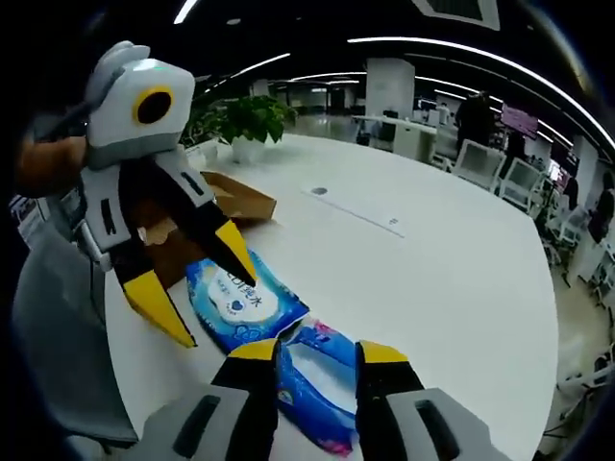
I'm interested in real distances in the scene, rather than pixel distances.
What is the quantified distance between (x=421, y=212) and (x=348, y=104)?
588.0cm

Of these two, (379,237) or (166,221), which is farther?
(166,221)

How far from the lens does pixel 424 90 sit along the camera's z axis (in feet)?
12.830

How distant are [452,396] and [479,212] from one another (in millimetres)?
542

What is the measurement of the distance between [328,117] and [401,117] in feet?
6.685

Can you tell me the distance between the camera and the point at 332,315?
0.838 feet

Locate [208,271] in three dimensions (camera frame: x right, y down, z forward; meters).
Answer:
(-0.158, 0.036, 0.265)

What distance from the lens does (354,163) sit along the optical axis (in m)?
0.715

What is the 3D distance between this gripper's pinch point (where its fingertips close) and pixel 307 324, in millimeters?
80

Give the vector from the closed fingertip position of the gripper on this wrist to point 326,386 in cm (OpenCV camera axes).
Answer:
(-0.4, 5.8, 0.8)

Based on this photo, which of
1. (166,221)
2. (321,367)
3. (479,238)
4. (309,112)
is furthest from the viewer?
(309,112)

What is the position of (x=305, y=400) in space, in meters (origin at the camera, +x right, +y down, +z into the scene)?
(-0.009, 0.121, 0.126)

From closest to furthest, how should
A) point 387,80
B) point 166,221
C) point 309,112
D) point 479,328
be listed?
point 479,328, point 166,221, point 387,80, point 309,112

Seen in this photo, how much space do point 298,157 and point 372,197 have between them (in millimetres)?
422

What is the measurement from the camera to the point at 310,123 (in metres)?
4.720

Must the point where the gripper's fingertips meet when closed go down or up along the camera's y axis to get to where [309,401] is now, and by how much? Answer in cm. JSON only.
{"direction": "down", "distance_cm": 6.6}

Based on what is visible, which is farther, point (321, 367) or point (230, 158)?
point (230, 158)

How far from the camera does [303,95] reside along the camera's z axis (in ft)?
16.174

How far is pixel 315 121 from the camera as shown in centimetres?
477.6

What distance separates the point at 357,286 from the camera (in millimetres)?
291

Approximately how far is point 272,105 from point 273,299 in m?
0.731

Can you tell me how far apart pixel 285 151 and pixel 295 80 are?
599.5 cm

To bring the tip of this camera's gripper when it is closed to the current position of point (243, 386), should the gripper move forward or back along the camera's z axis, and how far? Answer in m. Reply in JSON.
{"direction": "back", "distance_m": 0.067}

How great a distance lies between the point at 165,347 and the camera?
0.200 m

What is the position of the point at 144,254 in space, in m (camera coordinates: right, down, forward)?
(-0.099, 0.005, 0.086)

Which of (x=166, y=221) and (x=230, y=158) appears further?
(x=230, y=158)

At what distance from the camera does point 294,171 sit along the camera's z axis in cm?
65.2
